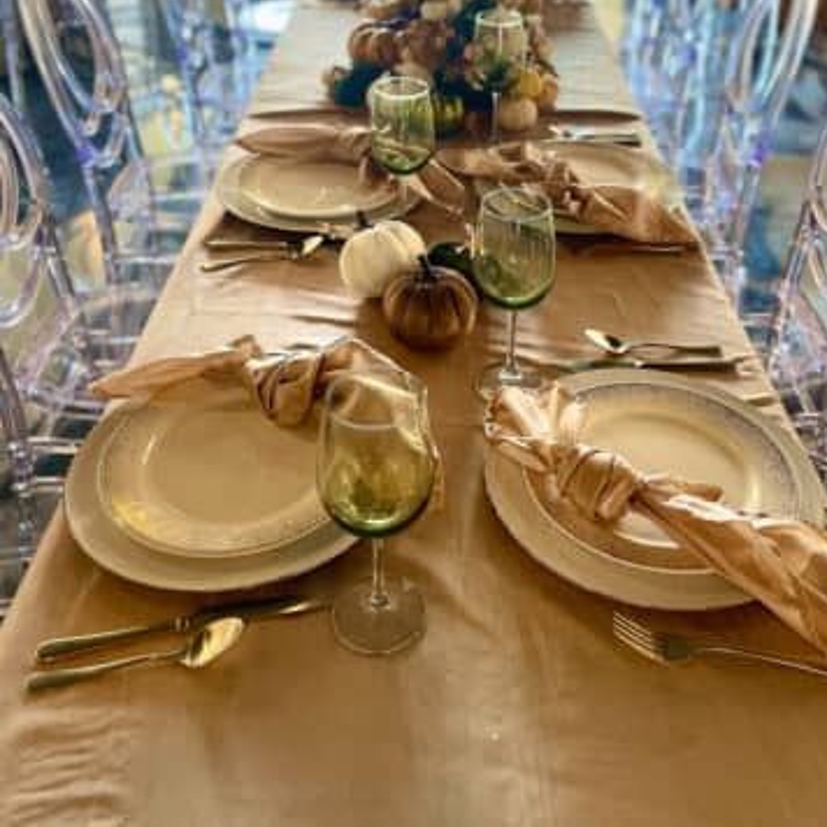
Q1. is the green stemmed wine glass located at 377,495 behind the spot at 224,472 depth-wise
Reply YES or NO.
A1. NO.

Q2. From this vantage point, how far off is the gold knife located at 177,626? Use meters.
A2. 1.139 meters.

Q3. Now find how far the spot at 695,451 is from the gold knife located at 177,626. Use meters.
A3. 0.451 meters.

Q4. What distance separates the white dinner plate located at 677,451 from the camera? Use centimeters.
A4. 132.0 centimeters.

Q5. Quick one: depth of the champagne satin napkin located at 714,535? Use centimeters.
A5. 114.6 centimeters.

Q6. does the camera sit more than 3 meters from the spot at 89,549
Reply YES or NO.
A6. NO.

